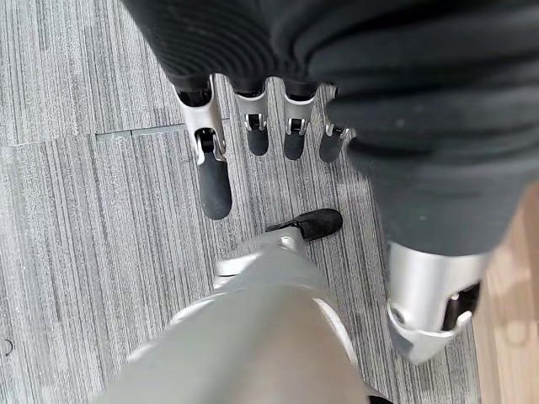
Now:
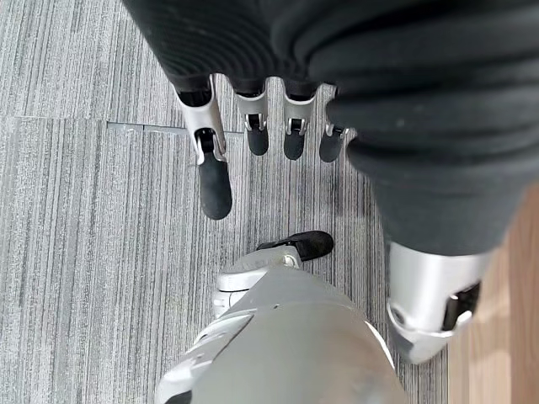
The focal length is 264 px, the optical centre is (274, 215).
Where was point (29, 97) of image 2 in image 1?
[18, 125]
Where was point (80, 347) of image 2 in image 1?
[121, 348]
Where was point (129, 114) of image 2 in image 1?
[114, 122]
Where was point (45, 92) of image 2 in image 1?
[30, 117]
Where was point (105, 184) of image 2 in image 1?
[108, 195]
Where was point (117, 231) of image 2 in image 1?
[129, 237]
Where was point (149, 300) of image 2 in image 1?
[174, 296]
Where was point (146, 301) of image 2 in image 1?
[171, 297]
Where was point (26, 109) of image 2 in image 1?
[18, 138]
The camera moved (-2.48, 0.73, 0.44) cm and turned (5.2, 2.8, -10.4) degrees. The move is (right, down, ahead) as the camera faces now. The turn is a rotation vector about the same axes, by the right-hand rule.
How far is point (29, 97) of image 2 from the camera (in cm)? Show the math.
Match in image 1: (18, 125)
Lens distortion: small
Corrected for the turn = (18, 125) rotated by (-5.2, -2.8, 10.4) degrees = (20, 101)
Shift in x = 20 - 29 = -9 px, too small to triangulate
Estimated depth ~ 59.7 cm
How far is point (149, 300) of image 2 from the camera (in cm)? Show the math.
Match in image 1: (174, 296)
Lens distortion: small
Corrected for the turn = (174, 296) rotated by (-5.2, -2.8, 10.4) degrees = (140, 303)
Shift in x = 140 - 149 = -9 px, too small to triangulate
Estimated depth ~ 58.9 cm
